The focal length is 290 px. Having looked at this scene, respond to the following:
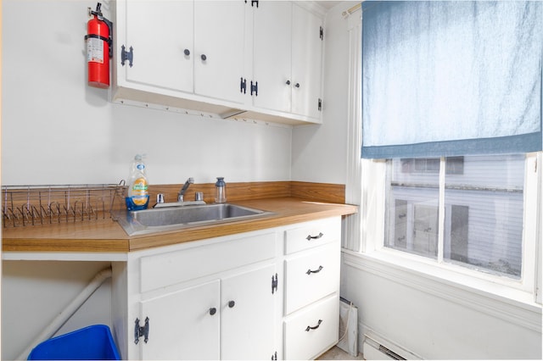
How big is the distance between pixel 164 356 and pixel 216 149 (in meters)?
1.23

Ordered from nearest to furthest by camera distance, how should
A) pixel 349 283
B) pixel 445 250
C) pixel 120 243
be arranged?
pixel 120 243 < pixel 445 250 < pixel 349 283

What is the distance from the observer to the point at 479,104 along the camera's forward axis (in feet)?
4.67

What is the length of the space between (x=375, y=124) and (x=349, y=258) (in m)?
0.92

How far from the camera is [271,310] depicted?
1482 mm

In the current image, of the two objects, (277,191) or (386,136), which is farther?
(277,191)

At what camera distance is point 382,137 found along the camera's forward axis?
1.81m

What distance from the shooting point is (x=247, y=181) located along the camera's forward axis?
2148 mm

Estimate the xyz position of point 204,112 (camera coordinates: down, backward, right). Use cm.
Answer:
(-45, -190, -44)

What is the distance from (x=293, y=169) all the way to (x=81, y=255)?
66.0 inches

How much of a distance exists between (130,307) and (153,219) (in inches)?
24.3

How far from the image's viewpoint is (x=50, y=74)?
1.42 m

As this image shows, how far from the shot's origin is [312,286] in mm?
1679

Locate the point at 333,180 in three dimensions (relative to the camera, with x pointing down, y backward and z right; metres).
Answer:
(0.00, -2.12, 0.45)

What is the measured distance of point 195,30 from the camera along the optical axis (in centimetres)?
154

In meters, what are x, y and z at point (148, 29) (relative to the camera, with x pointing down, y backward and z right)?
(-0.73, -1.40, -0.59)

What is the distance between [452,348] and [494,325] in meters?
0.26

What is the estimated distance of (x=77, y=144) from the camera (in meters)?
1.50

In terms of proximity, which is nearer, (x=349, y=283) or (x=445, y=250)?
(x=445, y=250)

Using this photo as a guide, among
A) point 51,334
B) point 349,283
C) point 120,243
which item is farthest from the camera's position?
point 349,283

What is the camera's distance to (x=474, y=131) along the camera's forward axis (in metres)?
1.44

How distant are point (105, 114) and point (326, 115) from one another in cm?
144

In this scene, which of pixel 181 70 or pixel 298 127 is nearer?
pixel 181 70
